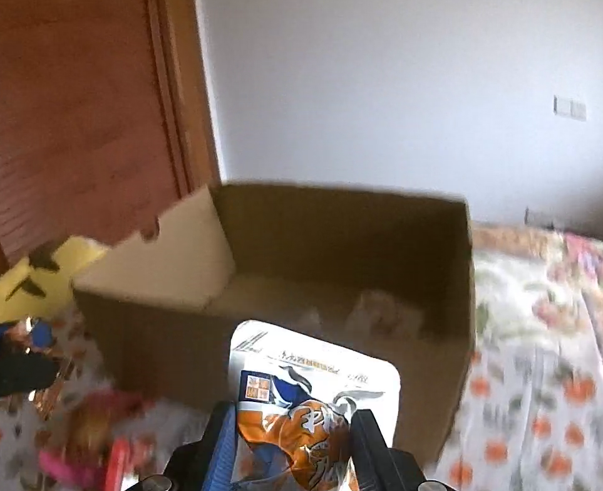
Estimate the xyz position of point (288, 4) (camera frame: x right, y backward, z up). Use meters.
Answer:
(-0.061, -1.792, 1.312)

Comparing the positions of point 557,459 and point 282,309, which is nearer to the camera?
point 557,459

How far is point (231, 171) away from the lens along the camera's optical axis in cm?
240.9

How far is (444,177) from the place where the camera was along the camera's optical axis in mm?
1906

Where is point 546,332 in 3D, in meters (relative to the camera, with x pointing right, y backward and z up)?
(0.554, -0.726, -0.171)

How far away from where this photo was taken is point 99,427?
25.5 centimetres

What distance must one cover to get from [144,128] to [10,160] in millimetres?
463

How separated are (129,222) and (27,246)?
35.6 centimetres

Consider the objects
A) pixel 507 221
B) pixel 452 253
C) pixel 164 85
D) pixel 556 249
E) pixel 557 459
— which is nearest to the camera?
pixel 557 459

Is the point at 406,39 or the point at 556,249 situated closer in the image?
the point at 556,249

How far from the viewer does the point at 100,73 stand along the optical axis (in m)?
0.89

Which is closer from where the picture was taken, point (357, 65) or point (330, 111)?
point (357, 65)

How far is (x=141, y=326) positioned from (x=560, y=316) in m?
0.91

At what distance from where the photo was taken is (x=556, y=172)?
1.62 m

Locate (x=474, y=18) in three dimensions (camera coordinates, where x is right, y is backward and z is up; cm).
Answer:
(80.8, -148.1, 112.2)

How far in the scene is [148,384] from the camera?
1.012ft

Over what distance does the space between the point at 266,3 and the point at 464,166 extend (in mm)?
1365

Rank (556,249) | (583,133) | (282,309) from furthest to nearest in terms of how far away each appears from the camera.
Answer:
(583,133)
(556,249)
(282,309)

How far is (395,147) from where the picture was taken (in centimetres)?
194.4

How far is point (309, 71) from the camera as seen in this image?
1.94 meters

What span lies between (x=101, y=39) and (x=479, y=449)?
46.98 inches

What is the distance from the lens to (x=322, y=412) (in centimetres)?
11.0

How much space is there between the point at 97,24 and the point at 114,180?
0.47 metres
